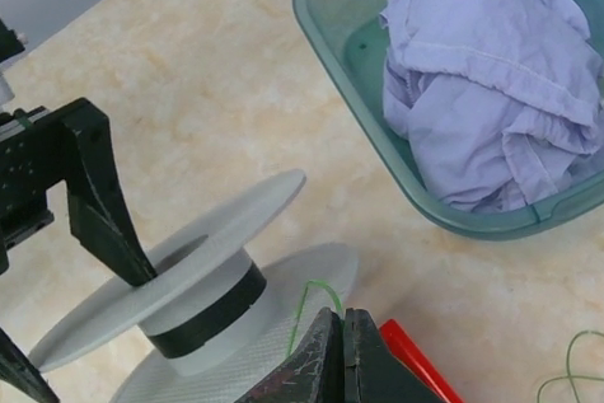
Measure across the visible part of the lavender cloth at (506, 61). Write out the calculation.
True size ~ 20.4 cm
Endpoints: (390, 124), (585, 19)
Size in pixels = sqrt((585 - 390)**2 + (124 - 19)**2) = 221 px
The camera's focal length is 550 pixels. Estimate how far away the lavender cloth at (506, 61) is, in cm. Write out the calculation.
Depth = focal length * true size / size in pixels = 550 * 20.4 / 221 = 50.8 cm
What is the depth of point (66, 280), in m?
0.554
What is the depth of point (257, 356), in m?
0.328
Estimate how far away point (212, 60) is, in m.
0.639
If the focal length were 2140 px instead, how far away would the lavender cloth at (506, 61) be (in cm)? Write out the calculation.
Depth = focal length * true size / size in pixels = 2140 * 20.4 / 221 = 197.5 cm
